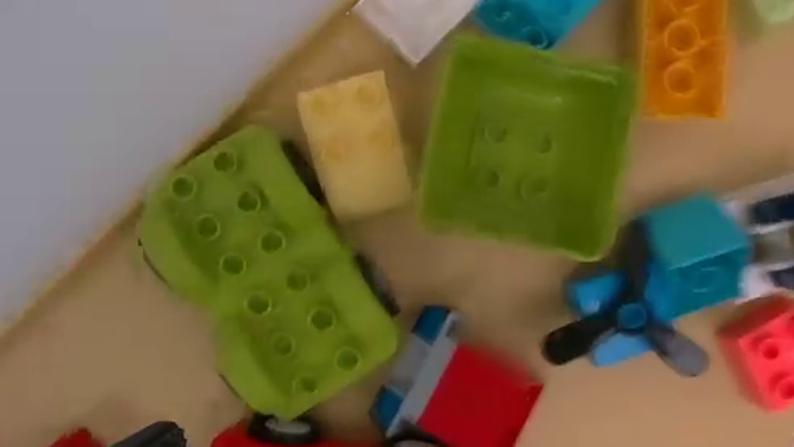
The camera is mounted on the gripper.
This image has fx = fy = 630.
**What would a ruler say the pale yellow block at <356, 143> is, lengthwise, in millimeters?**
51 millimeters

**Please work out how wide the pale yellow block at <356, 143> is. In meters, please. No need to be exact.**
0.03 meters

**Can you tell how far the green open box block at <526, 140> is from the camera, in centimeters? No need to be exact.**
23 centimeters

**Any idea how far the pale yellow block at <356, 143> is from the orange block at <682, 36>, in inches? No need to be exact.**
5 inches

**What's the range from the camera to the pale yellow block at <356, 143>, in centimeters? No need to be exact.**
23 centimeters

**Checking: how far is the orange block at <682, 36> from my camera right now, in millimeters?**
237 millimeters

